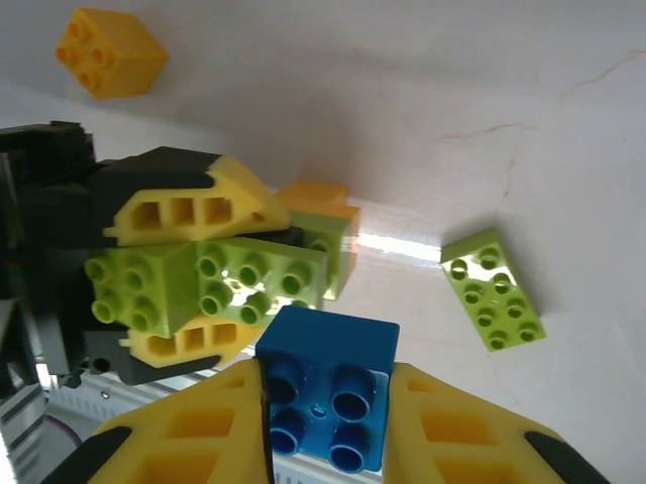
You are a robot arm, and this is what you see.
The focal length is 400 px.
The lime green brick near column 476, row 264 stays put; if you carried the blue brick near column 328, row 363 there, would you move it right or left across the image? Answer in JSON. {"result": "right"}
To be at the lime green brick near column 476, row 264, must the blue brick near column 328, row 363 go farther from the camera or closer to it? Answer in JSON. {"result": "farther"}
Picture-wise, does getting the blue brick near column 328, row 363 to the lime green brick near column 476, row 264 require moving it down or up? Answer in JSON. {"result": "up"}
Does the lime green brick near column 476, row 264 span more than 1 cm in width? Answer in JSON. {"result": true}
